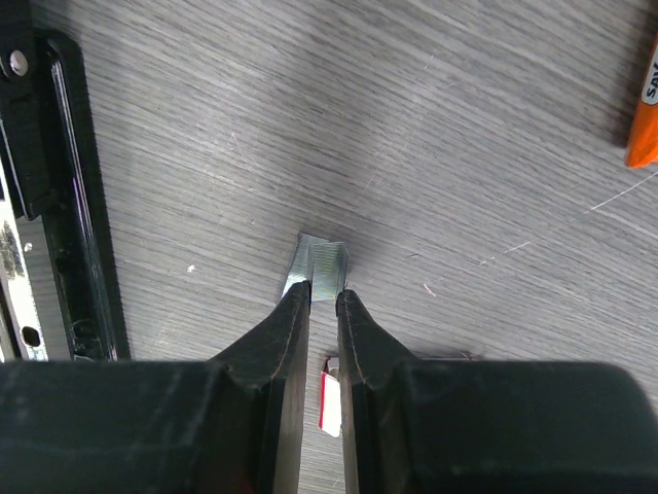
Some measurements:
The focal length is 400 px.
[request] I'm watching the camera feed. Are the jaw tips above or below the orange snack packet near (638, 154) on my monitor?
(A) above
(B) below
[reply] B
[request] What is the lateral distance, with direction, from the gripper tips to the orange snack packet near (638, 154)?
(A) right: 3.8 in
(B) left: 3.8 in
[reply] A
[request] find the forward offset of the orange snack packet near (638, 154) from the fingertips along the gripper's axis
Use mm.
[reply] 18 mm
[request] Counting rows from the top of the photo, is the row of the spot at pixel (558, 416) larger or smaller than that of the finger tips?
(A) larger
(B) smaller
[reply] A
